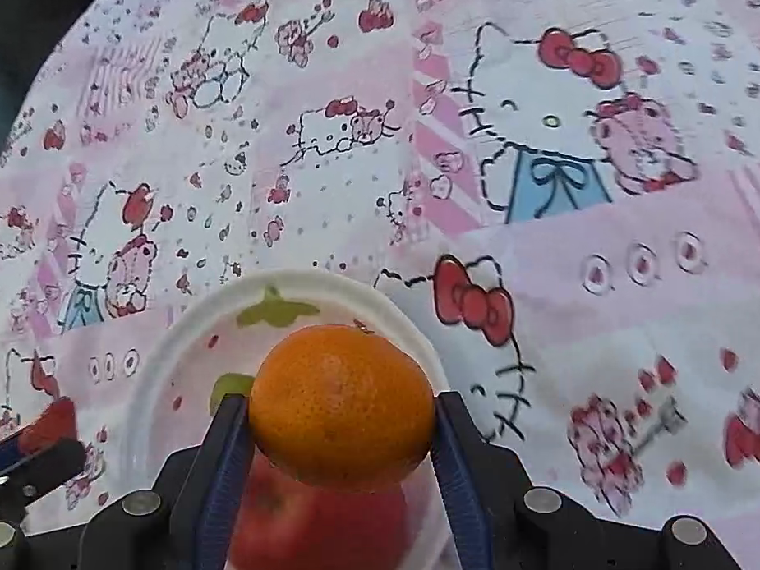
Q1. Is the mandarin narrow enough to fit between fingers with a 2 cm opening? Reply YES or NO.
A1. NO

Q2. For the mandarin at [342, 406] to reach the location of the apple at [321, 542], what distances along the camera's left/right, up/down and forward/back are needed? Give it in centimetres.
A2. left 0.7, down 7.2, forward 6.8

